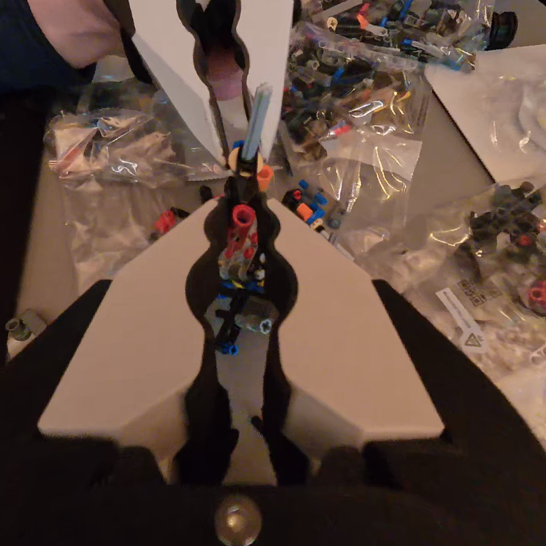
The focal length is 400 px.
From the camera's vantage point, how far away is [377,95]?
1.036 feet

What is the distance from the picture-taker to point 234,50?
15.4cm

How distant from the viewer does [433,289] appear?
24.7 centimetres

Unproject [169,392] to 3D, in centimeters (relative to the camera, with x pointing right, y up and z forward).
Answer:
(-1.8, -2.0, 6.9)

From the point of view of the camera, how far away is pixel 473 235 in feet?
0.862

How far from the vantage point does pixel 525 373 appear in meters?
0.220

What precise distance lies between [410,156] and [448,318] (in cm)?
12.4

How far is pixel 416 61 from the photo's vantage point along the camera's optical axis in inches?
13.73

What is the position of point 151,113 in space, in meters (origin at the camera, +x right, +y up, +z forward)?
(-0.083, 0.109, 0.259)

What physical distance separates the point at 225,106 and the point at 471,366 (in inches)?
11.16

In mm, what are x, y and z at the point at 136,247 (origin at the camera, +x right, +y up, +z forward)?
(-88, 17, 250)

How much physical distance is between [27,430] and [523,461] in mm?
75

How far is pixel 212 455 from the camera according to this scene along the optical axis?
0.663 ft

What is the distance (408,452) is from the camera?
65mm

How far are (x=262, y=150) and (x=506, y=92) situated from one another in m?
0.290

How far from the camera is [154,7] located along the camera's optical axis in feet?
0.488

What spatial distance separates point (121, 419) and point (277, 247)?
0.056 metres
